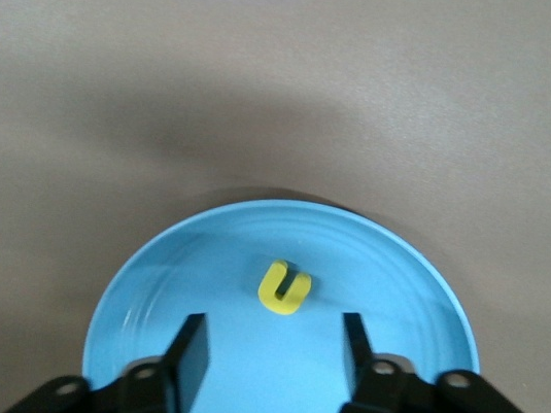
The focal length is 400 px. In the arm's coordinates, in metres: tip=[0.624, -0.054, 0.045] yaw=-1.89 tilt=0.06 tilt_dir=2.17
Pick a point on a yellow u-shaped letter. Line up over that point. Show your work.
Yellow u-shaped letter: at (283, 305)
Going straight down, the gripper lands at: (280, 297)
Gap right in the picture ≈ 0.002 m
Gap up in the picture ≈ -0.005 m
Picture right, in the arm's axes = (cos(yaw), sin(yaw)) = (cos(-1.89), sin(-1.89)) = (-0.314, -0.949)
Picture up, in the arm's axes = (-sin(yaw), cos(yaw)) = (0.949, -0.314)
Move = gap right × picture right + gap up × picture up = 0.002 × (-0.314, -0.949) + (-0.005) × (0.949, -0.314) = (-0.005, 0.000) m
Target = tip + move = (0.624, -0.054) + (-0.005, 0.000) = (0.619, -0.054) m
Length of the move = √((-0.005)² + 0.000²) = 0.005 m
Lined up before the move (within 0.02 m)? 0.005 < 0.02, so yes
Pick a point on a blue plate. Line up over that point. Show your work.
Blue plate: at (175, 285)
Going straight down, the gripper lands at: (280, 297)
Gap right in the picture ≈ -0.055 m
Gap up in the picture ≈ 0.002 m
Picture right, in the arm's axes = (cos(yaw), sin(yaw)) = (cos(-1.89), sin(-1.89)) = (-0.314, -0.949)
Picture up, in the arm's axes = (-sin(yaw), cos(yaw)) = (0.949, -0.314)
Move = gap right × picture right + gap up × picture up = -0.055 × (-0.314, -0.949) + 0.002 × (0.949, -0.314) = (0.019, 0.052) m
Target = tip + move = (0.624, -0.054) + (0.019, 0.052) = (0.643, -0.002) m
Length of the move = √(0.019² + 0.052²) = 0.055 m
Lined up before the move (within 0.02 m)? 0.055 ≥ 0.02, so no
